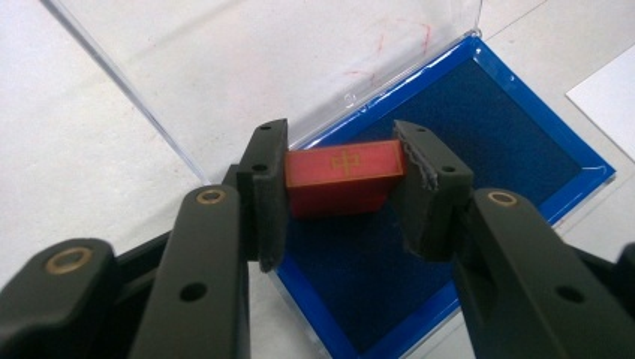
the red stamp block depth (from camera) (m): 0.10
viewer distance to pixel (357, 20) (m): 0.17
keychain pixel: Not found
